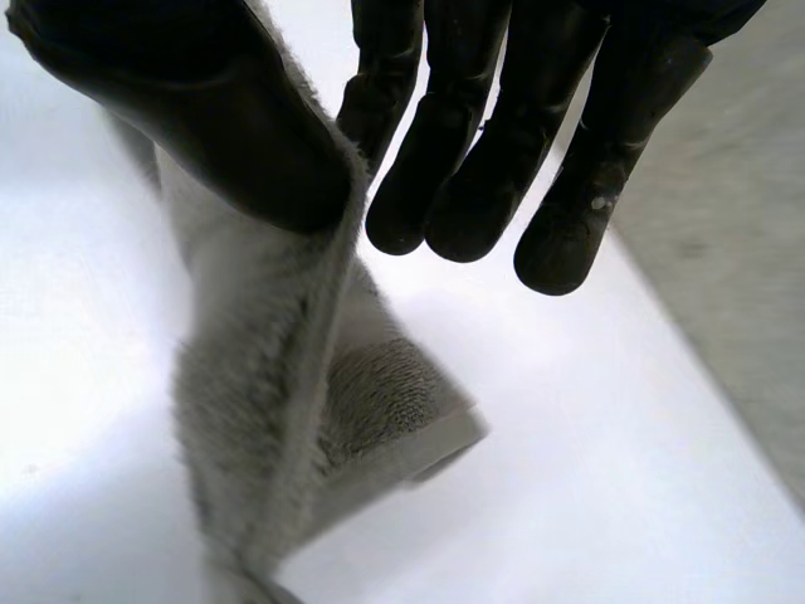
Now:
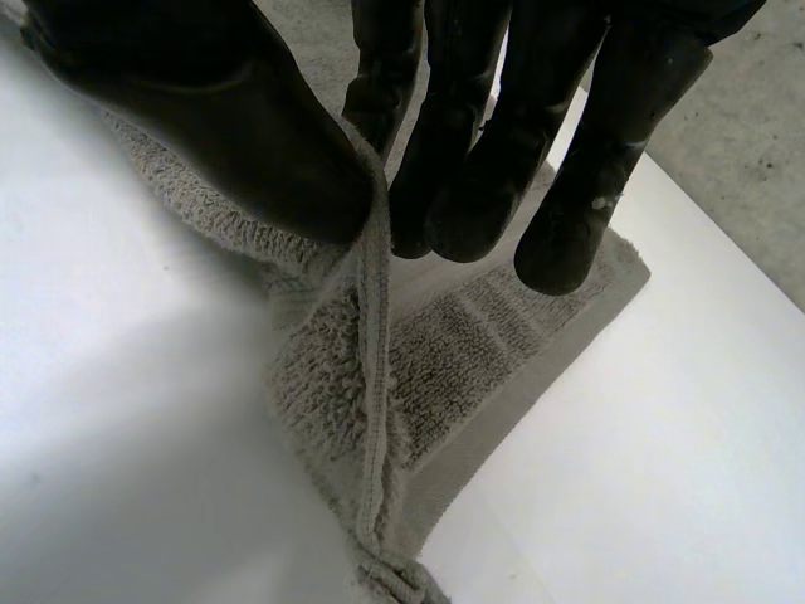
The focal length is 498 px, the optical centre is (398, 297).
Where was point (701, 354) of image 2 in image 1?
[569, 414]
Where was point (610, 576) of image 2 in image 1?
[407, 576]
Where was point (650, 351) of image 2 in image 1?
[516, 411]
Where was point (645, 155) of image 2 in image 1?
hidden
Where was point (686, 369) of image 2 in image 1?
[546, 427]
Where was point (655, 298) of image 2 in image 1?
[543, 364]
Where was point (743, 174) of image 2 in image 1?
[675, 250]
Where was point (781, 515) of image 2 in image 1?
[587, 550]
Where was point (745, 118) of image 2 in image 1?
[681, 203]
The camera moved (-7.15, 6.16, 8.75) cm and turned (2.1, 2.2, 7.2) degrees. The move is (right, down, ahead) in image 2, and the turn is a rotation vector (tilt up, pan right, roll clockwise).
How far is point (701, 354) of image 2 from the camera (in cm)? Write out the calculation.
In image 1: (569, 414)
Lens distortion: small
With the camera's turn undone = (569, 414) rotated by (-2.1, -2.2, -7.2) degrees = (564, 411)
Shift in x = 564 - 701 = -137 px
Pixels from centre = 564 - 398 = 166 px
Depth = (focal length * move right - pixels from centre * move ahead) / shift = (498 * (-7.15) - 166 * 8.75) / (-137) = (-3560.7 - 1452.5) / (-137) = -5013.2 / (-137) = 36.6 cm
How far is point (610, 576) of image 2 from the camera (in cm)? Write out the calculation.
In image 1: (407, 576)
Lens distortion: small
With the camera's turn undone = (407, 576) rotated by (-2.1, -2.2, -7.2) degrees = (425, 598)
Shift in x = 425 - 610 = -185 px
Pixels from centre = 425 - 398 = 27 px
Depth = (focal length * move right - pixels from centre * move ahead) / shift = (498 * (-7.15) - 27 * 8.75) / (-185) = (-3560.7 - 236.25) / (-185) = -3796.95 / (-185) = 20.5 cm
